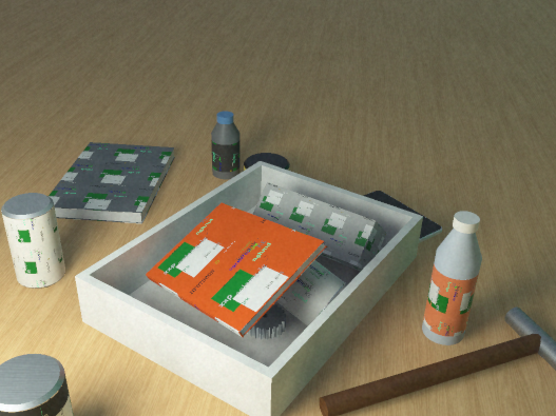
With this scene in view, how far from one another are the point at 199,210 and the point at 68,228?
0.231 m

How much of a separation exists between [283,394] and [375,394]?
4.15 inches

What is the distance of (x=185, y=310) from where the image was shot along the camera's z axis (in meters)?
0.874

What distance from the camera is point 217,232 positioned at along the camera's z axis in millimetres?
883

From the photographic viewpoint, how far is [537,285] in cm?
94.5

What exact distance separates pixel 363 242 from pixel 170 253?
269mm

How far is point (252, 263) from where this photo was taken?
2.621 ft

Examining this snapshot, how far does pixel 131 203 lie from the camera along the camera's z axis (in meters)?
1.072

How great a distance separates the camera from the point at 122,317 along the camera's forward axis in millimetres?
792

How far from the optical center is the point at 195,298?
79.6cm

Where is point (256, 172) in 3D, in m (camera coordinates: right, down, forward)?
(-0.036, -0.060, 1.081)

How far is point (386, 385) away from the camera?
2.418ft

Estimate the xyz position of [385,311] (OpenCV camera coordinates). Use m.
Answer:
(0.148, 0.143, 0.887)

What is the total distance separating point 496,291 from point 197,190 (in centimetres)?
53.8

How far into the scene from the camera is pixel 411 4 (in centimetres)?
239.0

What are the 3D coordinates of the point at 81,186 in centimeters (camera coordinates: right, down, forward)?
(-33.8, -3.6, 111.6)
